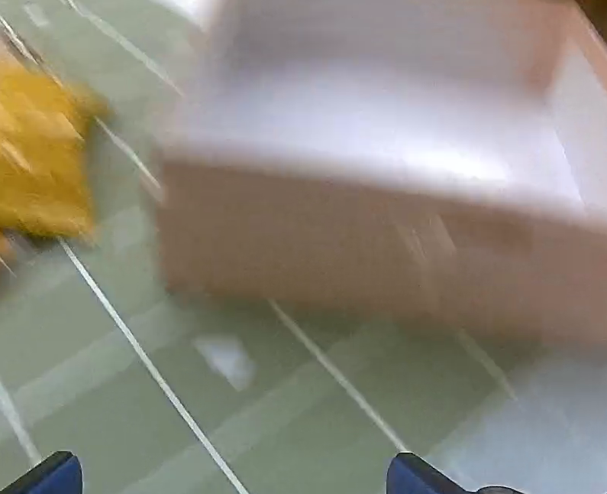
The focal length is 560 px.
1. I'm wondering how far the spot at pixel (342, 225) is from the spot at pixel (124, 395). (Unit: cm)
9.2 cm
2. From the camera, how far is the spot at pixel (327, 411) (cm)?
18.8 cm
3. Depth of the spot at pixel (201, 478) from the viewer (cm)?
16.7 cm
4. is the spot at pixel (171, 203) closer than 30 cm to the camera
True or false?
true
5. How far off is the spot at pixel (201, 478) from the spot at pixel (252, 160) (cm)?
9.9 cm
